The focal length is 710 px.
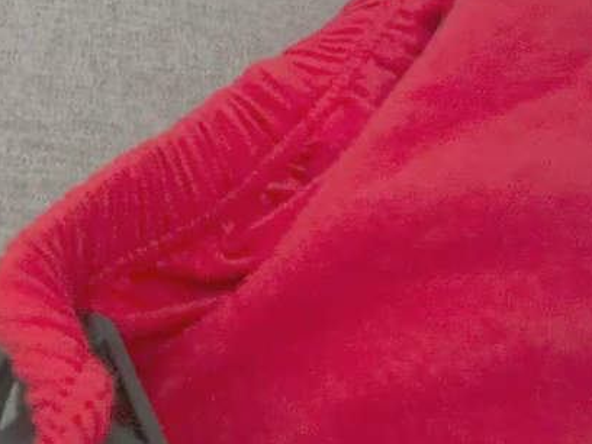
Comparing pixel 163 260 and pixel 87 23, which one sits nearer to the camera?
pixel 163 260

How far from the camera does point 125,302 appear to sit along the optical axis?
11.3 cm

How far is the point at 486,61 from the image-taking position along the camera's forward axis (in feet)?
0.46

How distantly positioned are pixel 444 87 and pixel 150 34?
6.9cm

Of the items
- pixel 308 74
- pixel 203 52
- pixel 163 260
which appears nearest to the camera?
pixel 163 260

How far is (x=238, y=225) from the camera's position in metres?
0.13

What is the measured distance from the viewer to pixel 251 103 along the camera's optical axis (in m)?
0.14

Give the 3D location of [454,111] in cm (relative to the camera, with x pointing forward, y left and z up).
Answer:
(13.6, -2.6, 1.9)

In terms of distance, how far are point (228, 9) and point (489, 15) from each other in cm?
6.7

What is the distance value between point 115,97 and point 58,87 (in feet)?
0.04

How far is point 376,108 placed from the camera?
14.6 centimetres

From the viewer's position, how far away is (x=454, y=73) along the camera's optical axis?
138 millimetres

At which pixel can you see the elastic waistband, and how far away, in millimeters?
[261,121], 137 millimeters

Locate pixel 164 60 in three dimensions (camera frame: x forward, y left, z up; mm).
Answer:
(163, 30, 37)

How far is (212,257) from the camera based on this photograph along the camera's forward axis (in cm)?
12.2

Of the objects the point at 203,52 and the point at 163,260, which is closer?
the point at 163,260

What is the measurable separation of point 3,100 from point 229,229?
57 millimetres

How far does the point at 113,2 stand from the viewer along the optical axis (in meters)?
0.17
